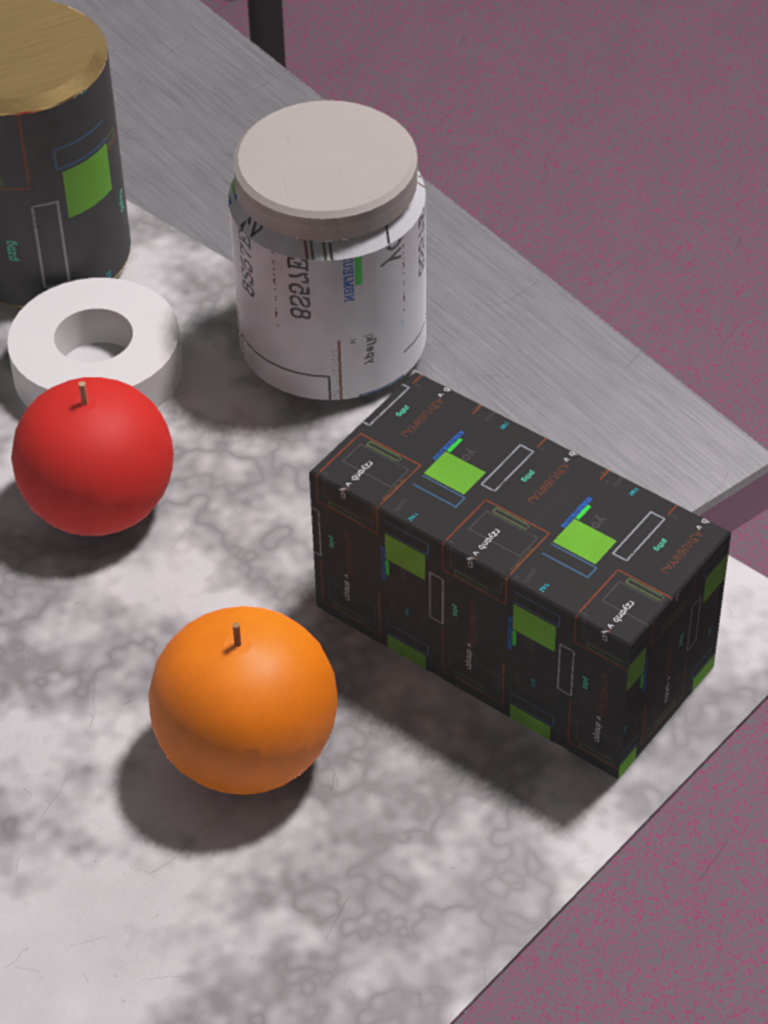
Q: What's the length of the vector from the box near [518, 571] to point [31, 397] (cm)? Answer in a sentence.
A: They're about 25.0 centimetres apart.
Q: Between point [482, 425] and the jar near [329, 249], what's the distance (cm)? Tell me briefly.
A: Close to 10.3 centimetres.
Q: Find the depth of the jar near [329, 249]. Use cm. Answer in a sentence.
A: It's about 92.5 centimetres away.
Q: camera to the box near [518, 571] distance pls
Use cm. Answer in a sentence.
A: It's roughly 82.5 centimetres from the lens.
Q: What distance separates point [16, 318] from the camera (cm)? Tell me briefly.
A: Roughly 99.6 centimetres from the viewpoint.
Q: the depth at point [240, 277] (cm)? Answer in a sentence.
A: I'd say 96.0 centimetres.
